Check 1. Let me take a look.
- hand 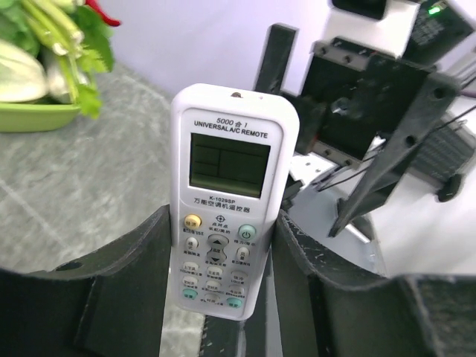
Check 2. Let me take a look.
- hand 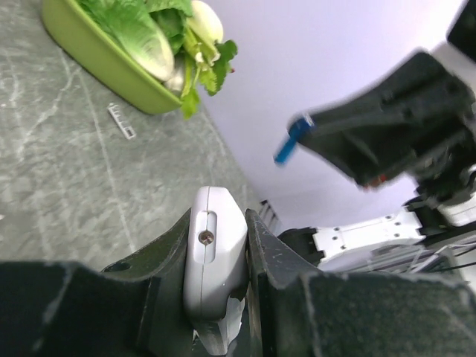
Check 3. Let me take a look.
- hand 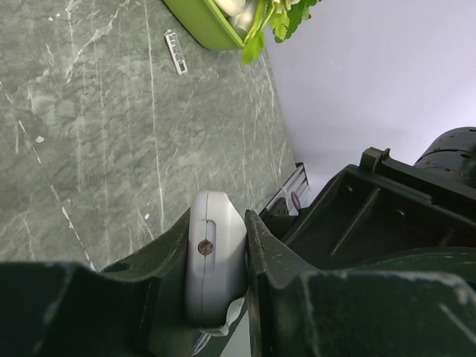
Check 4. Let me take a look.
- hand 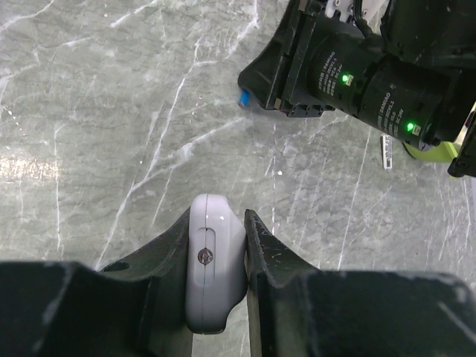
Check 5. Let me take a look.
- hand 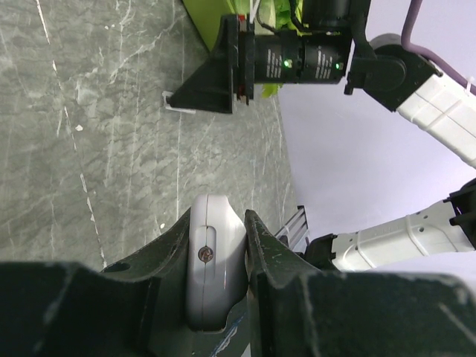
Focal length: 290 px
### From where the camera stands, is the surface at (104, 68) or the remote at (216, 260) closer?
the remote at (216, 260)

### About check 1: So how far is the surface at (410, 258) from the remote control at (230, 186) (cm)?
approximately 137.6 cm

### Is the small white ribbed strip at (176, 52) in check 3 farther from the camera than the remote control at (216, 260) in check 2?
yes

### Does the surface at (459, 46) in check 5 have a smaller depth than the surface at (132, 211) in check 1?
no

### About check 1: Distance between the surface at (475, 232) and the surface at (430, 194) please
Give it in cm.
approximately 28.8 cm

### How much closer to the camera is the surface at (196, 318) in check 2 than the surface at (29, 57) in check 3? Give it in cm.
16.8 cm

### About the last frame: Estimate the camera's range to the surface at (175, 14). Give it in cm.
approximately 41.6 cm

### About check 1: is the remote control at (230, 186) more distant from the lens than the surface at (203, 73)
no

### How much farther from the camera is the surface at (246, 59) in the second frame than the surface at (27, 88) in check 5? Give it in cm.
52.4 cm

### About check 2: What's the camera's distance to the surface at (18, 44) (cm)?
approximately 36.2 cm

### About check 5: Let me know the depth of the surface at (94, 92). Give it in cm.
approximately 28.7 cm

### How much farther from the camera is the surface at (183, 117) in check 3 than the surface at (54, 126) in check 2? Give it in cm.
7.5 cm

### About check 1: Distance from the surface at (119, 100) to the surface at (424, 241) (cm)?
approximately 121.9 cm

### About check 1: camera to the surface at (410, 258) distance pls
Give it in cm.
approximately 123.0 cm

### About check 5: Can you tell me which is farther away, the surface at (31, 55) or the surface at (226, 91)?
the surface at (226, 91)

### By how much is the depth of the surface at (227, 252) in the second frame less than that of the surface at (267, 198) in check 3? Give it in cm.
54.3 cm

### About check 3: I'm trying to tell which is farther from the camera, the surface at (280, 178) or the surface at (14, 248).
the surface at (280, 178)

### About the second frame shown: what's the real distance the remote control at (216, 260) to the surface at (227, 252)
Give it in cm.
approximately 0.4 cm

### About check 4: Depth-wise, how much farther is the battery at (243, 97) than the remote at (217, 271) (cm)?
approximately 22.7 cm

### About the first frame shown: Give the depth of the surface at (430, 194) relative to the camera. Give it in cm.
approximately 101.0 cm

